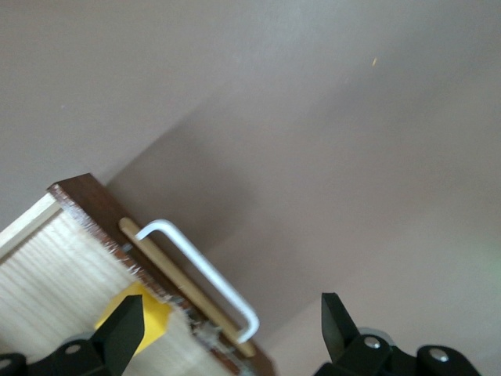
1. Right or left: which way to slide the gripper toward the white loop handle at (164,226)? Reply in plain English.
In the photo, the white loop handle at (164,226) is found to the left of the gripper.
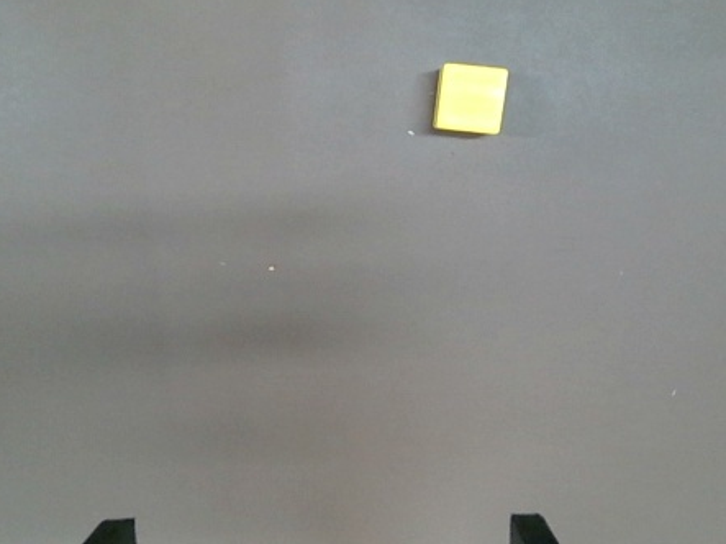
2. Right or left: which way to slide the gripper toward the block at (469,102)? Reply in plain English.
In the photo, the block at (469,102) is found to the right of the gripper.
